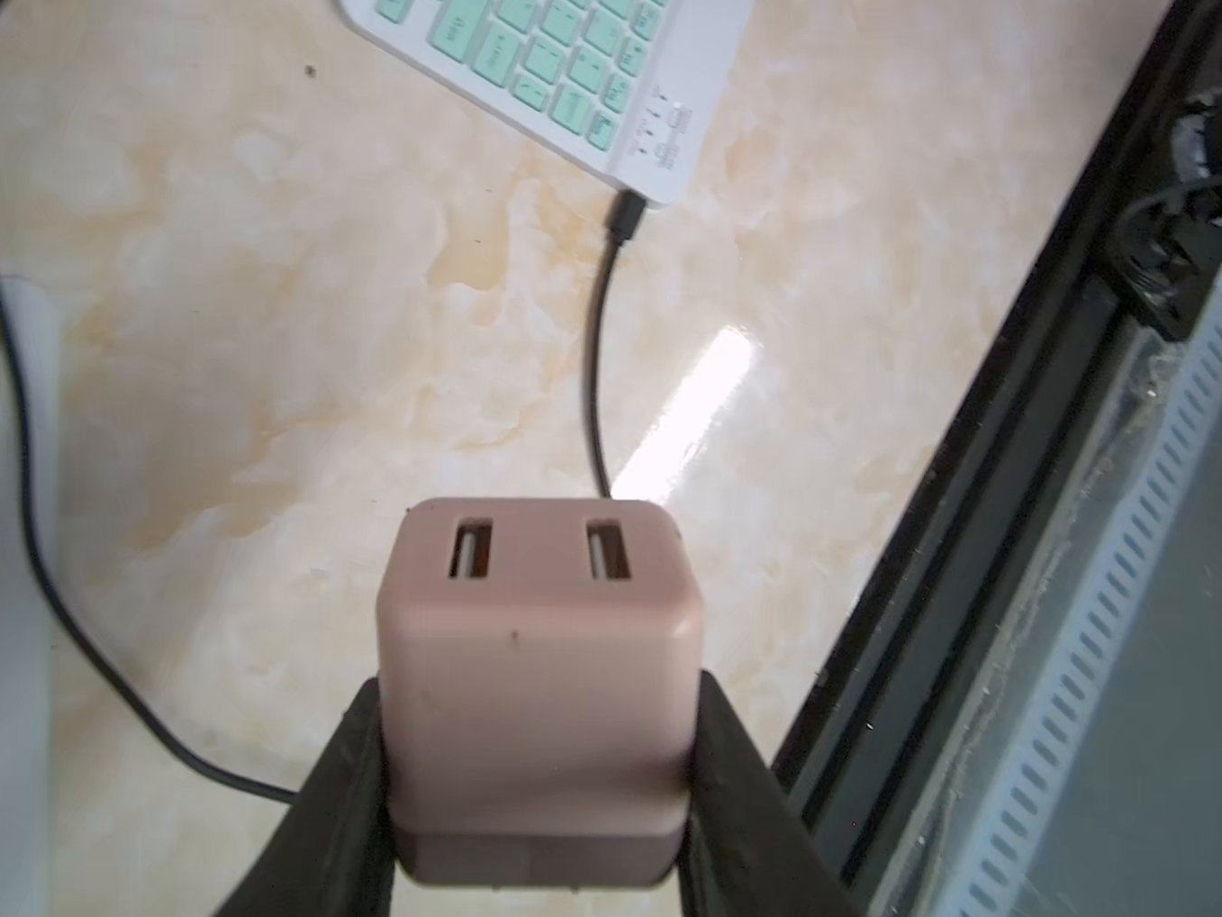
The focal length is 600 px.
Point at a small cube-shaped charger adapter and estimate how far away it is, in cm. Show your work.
Location: (540, 612)
Endpoints: (380, 692), (697, 692)
Span in the image = 697 - 380 = 317 px
Actual span ≈ 3.7 cm
Depth = focal length · actual span / span in the image = 600 · 3.7 / 317 = 7.0 cm
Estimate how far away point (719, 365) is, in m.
0.249
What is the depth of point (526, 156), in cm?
23.4
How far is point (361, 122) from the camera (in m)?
0.218
